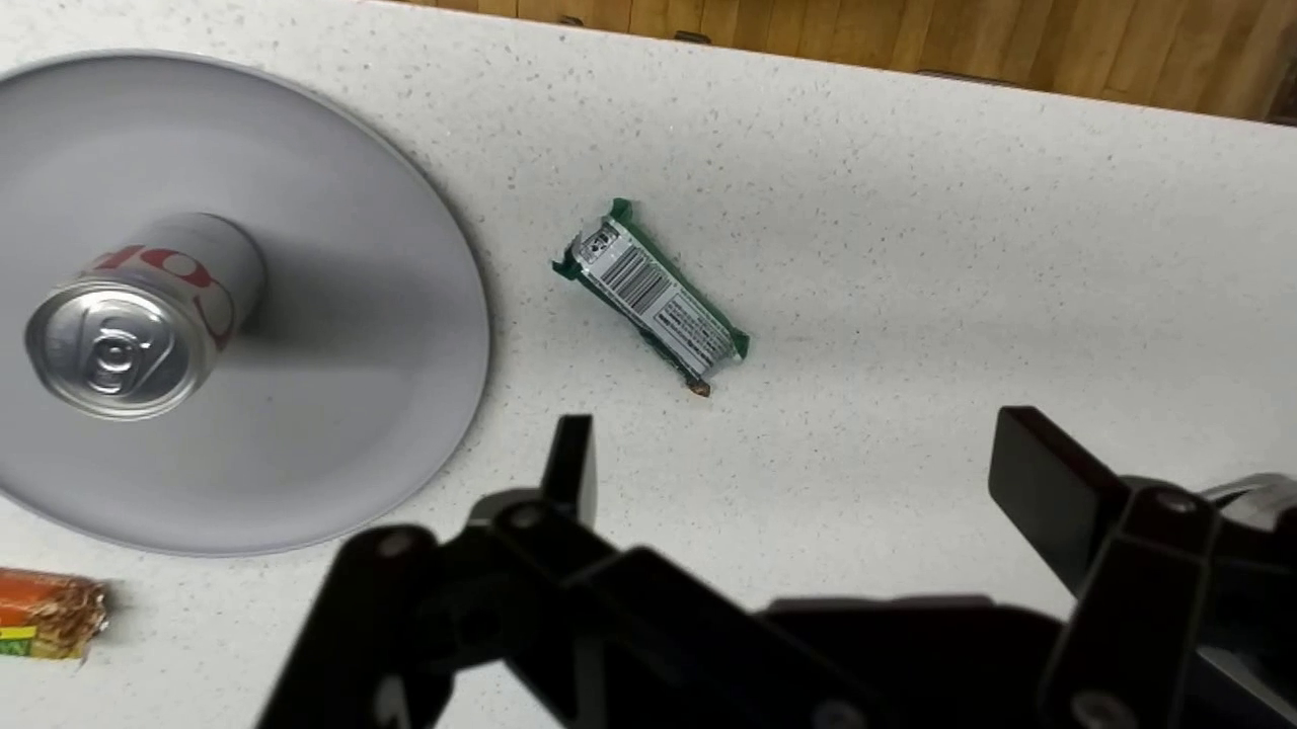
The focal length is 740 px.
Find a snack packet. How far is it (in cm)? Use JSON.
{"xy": [46, 613], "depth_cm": 39.5}
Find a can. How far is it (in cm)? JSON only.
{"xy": [163, 298], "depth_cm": 26.5}
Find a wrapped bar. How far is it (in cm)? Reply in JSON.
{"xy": [658, 298], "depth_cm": 39.8}
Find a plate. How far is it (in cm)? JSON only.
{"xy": [345, 436], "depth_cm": 41.4}
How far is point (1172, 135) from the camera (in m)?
0.463
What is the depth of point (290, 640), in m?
0.470
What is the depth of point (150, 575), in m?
0.427
